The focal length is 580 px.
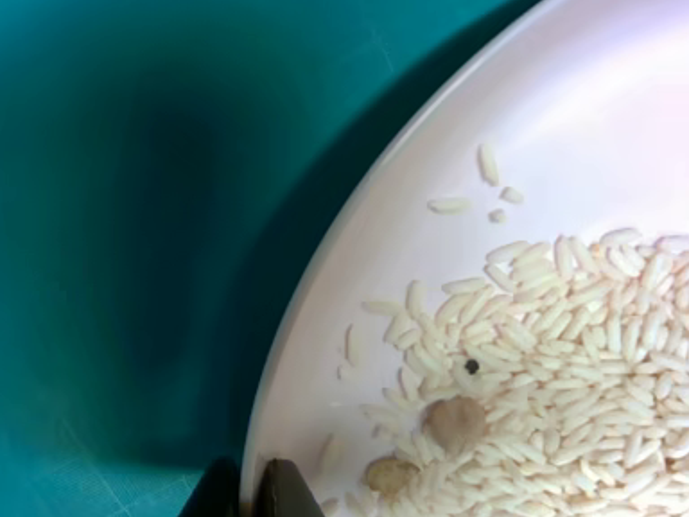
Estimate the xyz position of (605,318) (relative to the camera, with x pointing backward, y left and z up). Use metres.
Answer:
(-0.101, -0.041, -0.010)

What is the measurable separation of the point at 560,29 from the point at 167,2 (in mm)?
58

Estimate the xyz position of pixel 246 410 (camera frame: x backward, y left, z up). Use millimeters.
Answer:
(-95, 16, -25)

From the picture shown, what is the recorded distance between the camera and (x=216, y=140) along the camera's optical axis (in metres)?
0.09

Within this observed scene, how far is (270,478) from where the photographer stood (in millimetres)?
82

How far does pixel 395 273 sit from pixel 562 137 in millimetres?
33

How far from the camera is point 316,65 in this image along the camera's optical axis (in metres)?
0.09

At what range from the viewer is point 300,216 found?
0.302 ft

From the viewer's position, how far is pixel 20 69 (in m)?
0.08

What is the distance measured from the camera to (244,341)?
0.307 ft

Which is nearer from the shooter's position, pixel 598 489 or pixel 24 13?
pixel 24 13

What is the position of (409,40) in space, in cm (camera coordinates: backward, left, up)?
(-9.4, -1.0, 3.4)

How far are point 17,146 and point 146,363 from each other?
4.1 cm

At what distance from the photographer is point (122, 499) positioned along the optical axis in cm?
9.9

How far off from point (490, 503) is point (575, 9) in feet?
0.26

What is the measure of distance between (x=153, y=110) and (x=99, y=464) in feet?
0.20

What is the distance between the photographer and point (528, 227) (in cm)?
9.6

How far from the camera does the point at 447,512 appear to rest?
9.9cm
